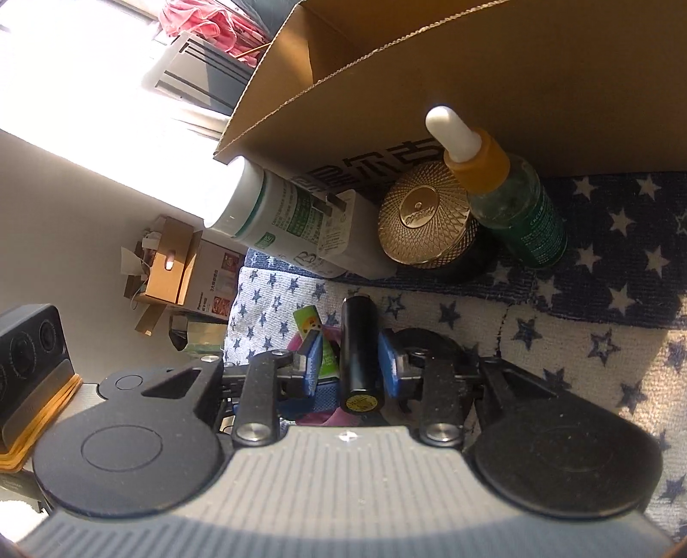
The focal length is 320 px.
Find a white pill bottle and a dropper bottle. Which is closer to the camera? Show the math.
White pill bottle: pixel (261, 210), depth: about 19.7 cm
Dropper bottle: pixel (509, 200), depth: about 11.2 cm
Depths: 11.2 < 19.7
Closer: dropper bottle
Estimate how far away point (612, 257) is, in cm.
12.2
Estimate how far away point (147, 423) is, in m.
0.050
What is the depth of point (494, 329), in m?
0.162
